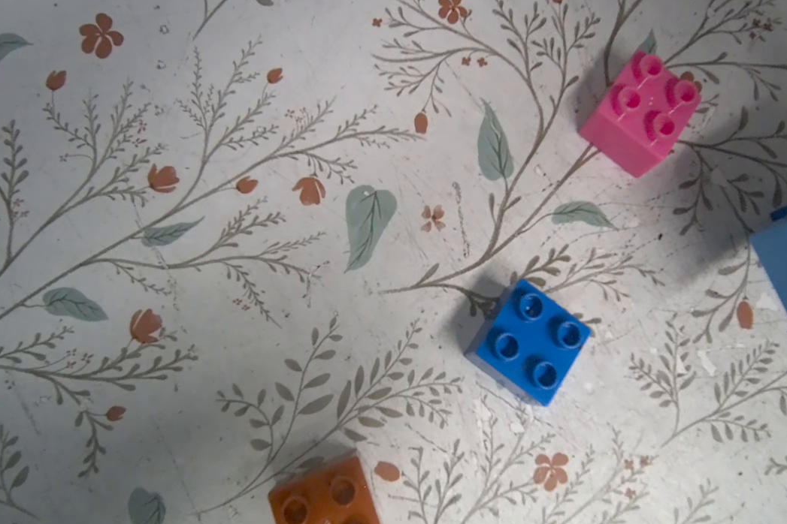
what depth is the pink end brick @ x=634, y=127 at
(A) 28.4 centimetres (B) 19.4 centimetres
(B) 19.4 centimetres
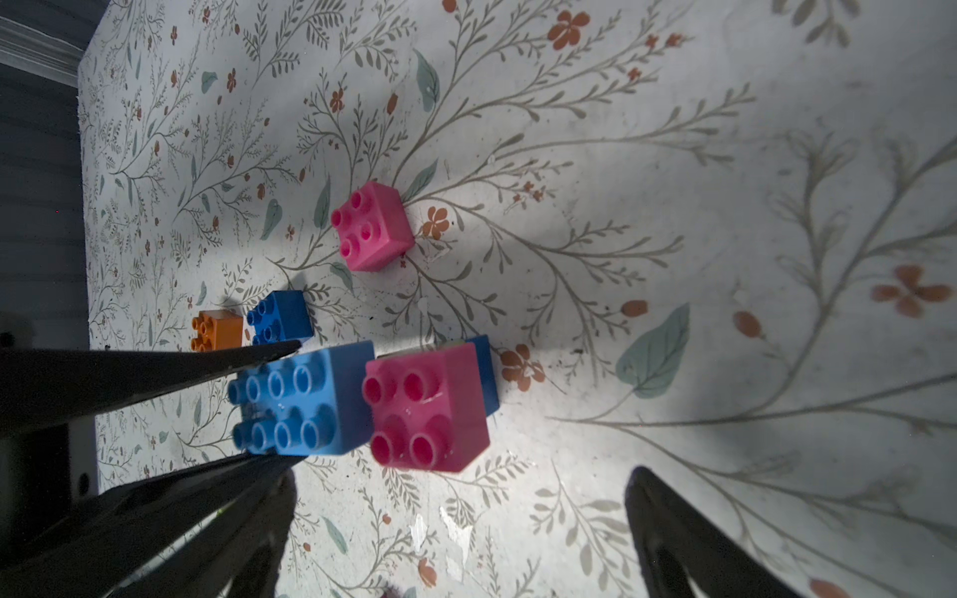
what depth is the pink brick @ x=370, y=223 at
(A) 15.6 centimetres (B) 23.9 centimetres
(A) 15.6 centimetres
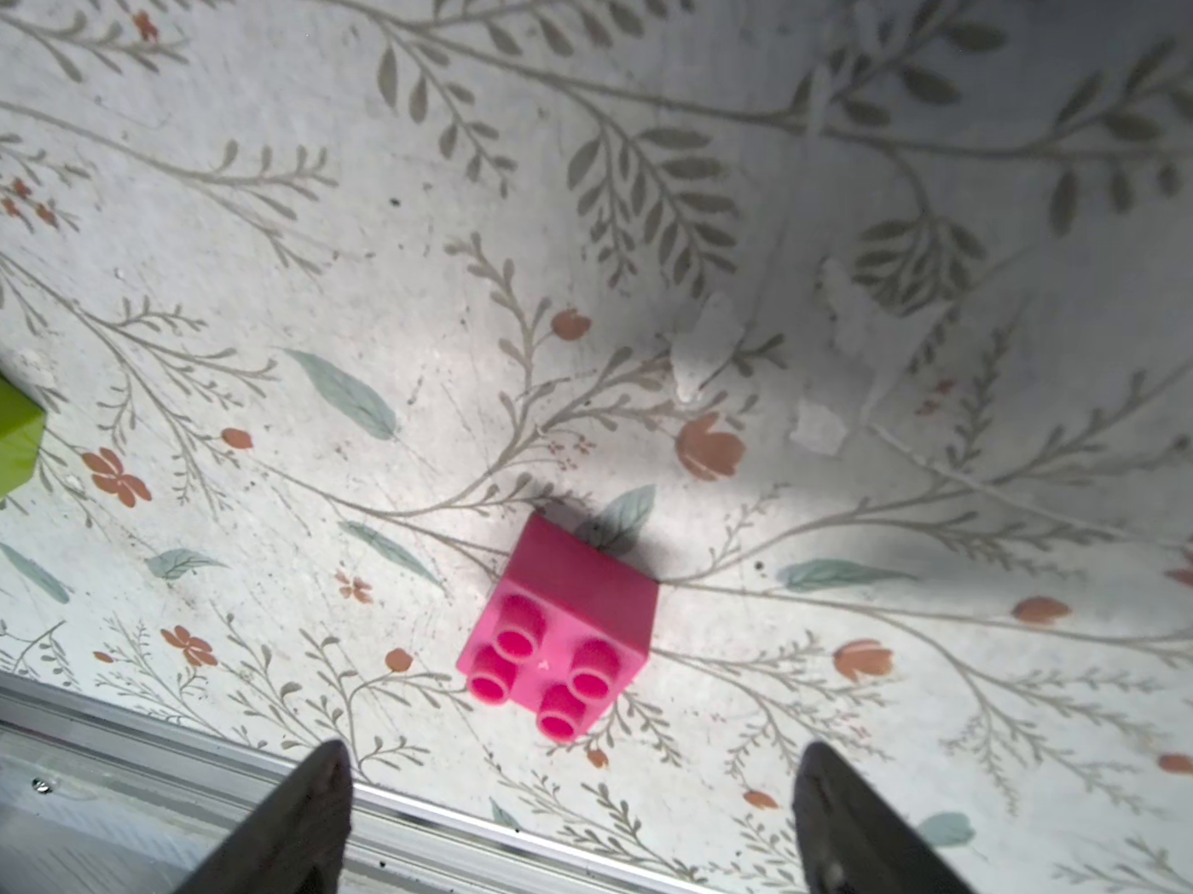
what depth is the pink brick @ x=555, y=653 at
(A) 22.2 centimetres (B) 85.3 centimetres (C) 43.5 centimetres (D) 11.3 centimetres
(D) 11.3 centimetres
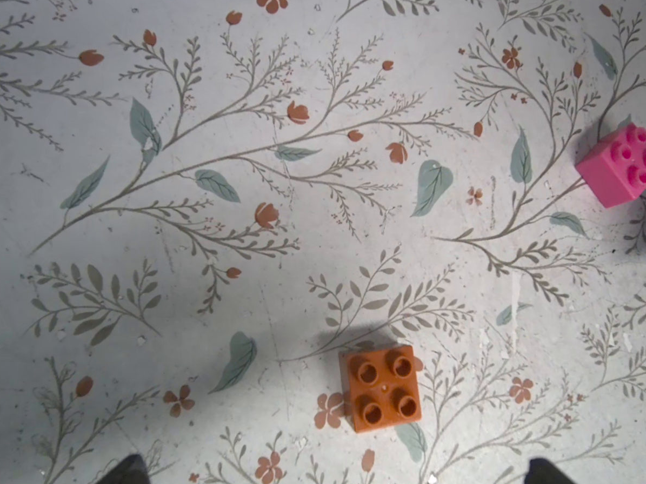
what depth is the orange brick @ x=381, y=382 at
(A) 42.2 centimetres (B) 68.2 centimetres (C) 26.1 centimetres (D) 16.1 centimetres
(D) 16.1 centimetres
